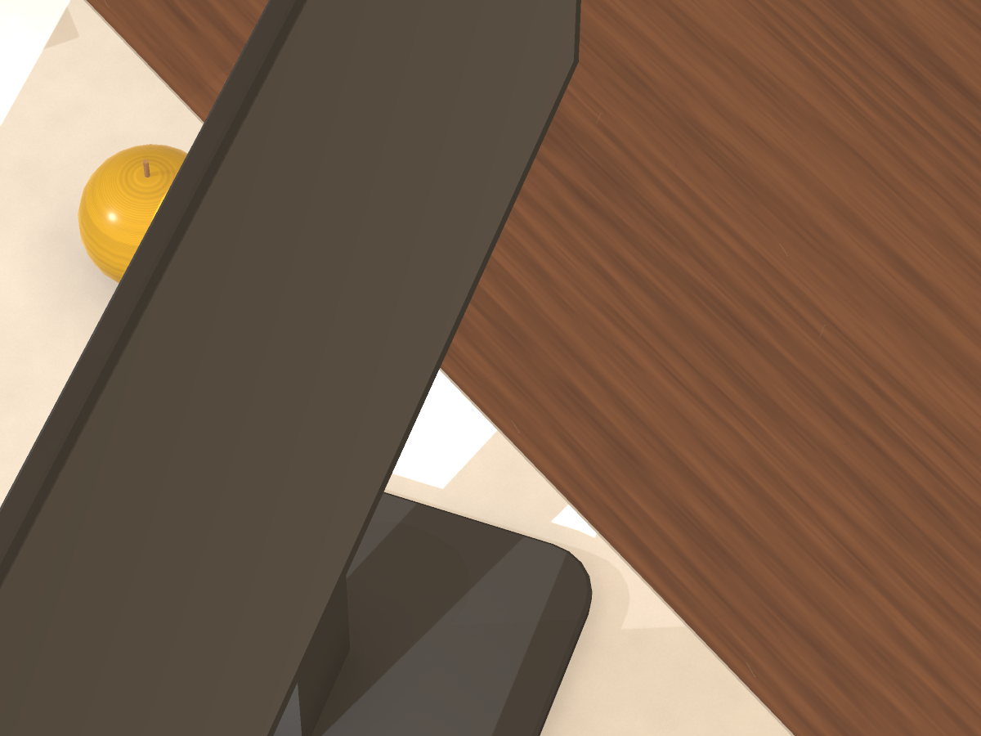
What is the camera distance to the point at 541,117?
1487mm

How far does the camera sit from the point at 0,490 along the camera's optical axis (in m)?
1.528

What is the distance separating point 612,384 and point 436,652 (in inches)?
37.09

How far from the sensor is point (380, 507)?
4.959ft

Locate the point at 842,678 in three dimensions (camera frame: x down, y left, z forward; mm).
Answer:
(208, -235, 2260)

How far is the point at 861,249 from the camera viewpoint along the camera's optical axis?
2.468 meters

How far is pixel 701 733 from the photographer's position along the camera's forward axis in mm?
1458

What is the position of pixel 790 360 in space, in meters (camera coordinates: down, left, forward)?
(-0.006, -0.214, 2.411)

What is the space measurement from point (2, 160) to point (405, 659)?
34.7 cm

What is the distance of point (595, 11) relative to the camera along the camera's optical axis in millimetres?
2600

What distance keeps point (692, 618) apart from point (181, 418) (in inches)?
48.89

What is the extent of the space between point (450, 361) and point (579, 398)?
97mm

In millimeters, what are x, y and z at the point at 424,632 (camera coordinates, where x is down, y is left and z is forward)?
(115, 29, 1474)

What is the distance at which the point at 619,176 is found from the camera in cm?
250.7

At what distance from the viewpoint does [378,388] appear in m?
1.334

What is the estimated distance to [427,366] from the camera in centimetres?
140.9

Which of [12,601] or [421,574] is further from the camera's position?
[421,574]

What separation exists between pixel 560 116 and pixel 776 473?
0.353 metres

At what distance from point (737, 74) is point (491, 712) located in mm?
1188

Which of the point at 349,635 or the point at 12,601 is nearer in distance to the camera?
the point at 12,601
